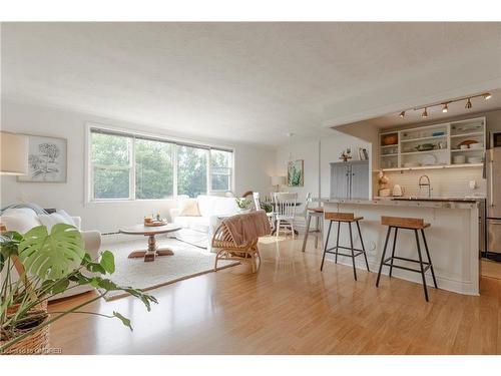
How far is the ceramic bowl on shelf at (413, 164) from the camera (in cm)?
480.1
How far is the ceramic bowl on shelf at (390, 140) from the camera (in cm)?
509.8
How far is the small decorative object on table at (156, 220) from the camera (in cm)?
400.4
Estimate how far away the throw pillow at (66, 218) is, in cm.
348.8
